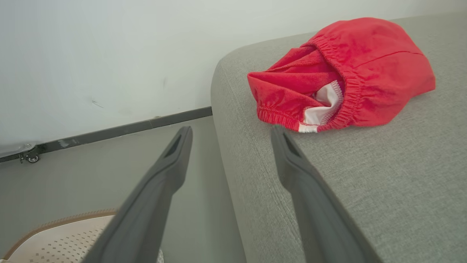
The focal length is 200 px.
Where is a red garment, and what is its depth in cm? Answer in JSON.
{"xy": [344, 80], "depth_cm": 19.8}
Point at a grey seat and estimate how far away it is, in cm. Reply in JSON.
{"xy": [398, 168], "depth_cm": 17.8}
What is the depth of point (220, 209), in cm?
55.1
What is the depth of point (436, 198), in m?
0.16
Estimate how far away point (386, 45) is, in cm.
22.5
